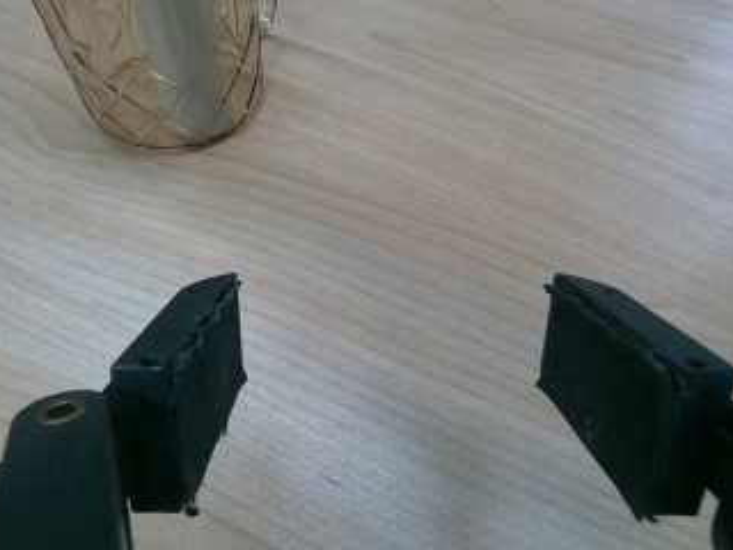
closer to camera: pixel column 658, row 177 or the cup at pixel column 163, row 69? -> the cup at pixel column 163, row 69
From the camera, how far is pixel column 482, row 292? [cm] -> 16.4 cm
Which sits in front relative to the camera, pixel column 21, row 163 or pixel column 429, row 95? -> pixel column 21, row 163
What distance separates pixel column 640, row 312 from the camera? [cm] -> 8.3 cm
between pixel column 26, row 331 and pixel column 569, row 136 which is further from camera -> pixel column 569, row 136
